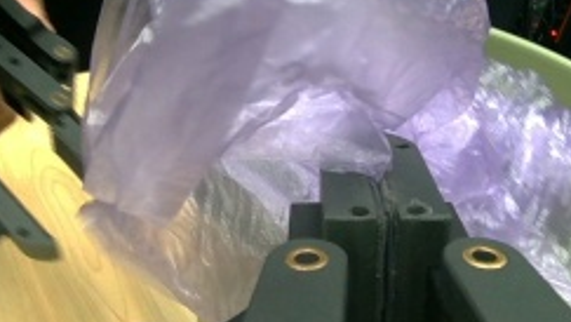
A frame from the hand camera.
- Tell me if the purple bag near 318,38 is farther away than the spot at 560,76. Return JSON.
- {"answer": false}
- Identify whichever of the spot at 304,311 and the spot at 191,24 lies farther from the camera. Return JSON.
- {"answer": "spot at 191,24"}
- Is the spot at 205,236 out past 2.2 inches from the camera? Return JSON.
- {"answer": true}
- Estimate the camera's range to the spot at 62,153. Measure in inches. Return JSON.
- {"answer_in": 8.6}
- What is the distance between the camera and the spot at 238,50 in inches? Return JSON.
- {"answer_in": 4.6}
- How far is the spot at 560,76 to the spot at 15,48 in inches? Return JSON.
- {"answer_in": 10.3}
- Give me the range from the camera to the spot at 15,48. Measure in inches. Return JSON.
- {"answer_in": 8.9}
